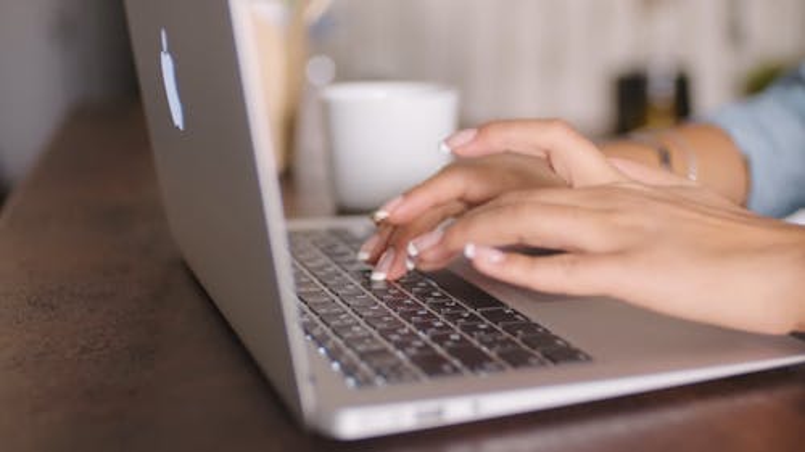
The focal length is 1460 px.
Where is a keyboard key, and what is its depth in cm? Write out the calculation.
Position in the image: (464, 291)
Opposite edges: (430, 274), (504, 306)
Span in pixels = √((504 − 430)² + (306 − 274)²) = 81 px
Physical span ≈ 4.2 cm
Depth = focal length × physical span / span in pixels = 1460 × 4.2 / 81 = 75.7 cm
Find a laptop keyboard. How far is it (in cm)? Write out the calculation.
Position in the image: (409, 320)
Opposite edges: (297, 288), (586, 359)
Span in pixels = √((586 − 297)² + (359 − 288)²) = 298 px
Physical span ≈ 14.4 cm
Depth = focal length × physical span / span in pixels = 1460 × 14.4 / 298 = 70.6 cm
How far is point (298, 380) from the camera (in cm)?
60.1
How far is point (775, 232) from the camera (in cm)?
75.5
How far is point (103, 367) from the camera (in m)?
0.691
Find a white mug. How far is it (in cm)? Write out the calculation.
Position in the image: (385, 137)
Opposite edges: (334, 185), (443, 86)
Span in pixels = √((443 − 334)² + (185 − 86)²) = 147 px
Physical span ≈ 10.6 cm
Depth = focal length × physical span / span in pixels = 1460 × 10.6 / 147 = 105.3 cm
